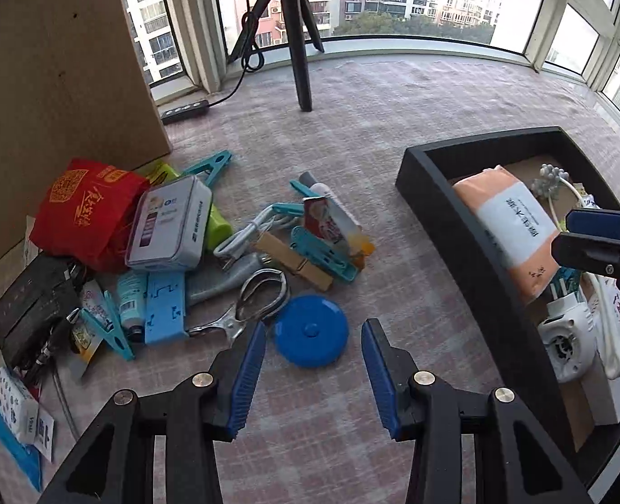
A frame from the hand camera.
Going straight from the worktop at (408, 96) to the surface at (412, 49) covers 189 mm.
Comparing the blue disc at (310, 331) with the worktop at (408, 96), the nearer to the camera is the blue disc.
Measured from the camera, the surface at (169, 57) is 295 mm away.
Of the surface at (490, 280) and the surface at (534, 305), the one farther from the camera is the surface at (534, 305).
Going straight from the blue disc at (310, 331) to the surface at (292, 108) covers 263 mm.
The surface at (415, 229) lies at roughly 225 mm from the camera.
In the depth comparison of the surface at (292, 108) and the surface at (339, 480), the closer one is the surface at (339, 480).
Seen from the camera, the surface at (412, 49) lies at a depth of 397 mm.
